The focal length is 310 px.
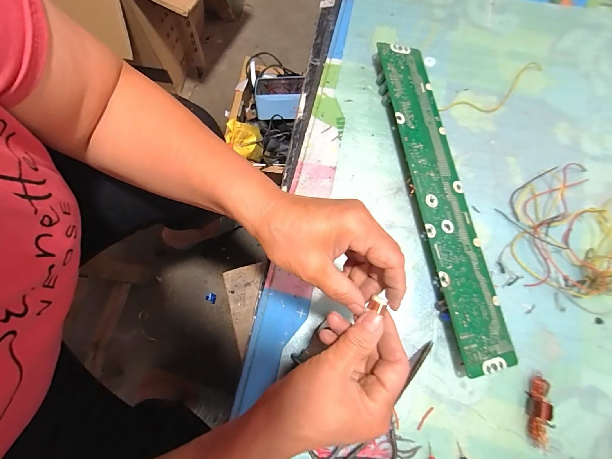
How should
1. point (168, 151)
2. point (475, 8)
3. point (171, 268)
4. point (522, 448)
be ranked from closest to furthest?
point (168, 151), point (522, 448), point (475, 8), point (171, 268)

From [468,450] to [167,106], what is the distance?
515mm

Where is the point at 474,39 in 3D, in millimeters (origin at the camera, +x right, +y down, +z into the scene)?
(297, -334, 544)

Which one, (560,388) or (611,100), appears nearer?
(560,388)

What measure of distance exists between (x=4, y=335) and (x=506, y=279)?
530 millimetres

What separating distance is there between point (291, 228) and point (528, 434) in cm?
41.3

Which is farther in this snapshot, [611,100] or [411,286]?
[611,100]

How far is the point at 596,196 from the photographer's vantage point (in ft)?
1.515

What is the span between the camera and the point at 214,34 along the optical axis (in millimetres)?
891

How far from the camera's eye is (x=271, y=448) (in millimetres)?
203

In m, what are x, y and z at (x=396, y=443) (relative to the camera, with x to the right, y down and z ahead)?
(0.112, 0.266, 0.382)

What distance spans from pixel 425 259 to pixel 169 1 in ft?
2.092

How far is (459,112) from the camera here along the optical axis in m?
0.506

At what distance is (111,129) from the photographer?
0.267 m

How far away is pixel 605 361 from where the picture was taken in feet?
1.318

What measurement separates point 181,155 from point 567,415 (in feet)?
1.779

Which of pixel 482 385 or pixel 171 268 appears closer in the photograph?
pixel 482 385

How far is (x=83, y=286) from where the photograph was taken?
50.7cm

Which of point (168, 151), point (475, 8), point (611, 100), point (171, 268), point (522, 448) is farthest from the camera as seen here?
point (171, 268)

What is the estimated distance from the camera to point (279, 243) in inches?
9.12

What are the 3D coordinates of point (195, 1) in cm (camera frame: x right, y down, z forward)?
(-20.5, -42.2, 57.2)

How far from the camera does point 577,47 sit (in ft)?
1.739

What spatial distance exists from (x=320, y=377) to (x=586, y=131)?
574 millimetres
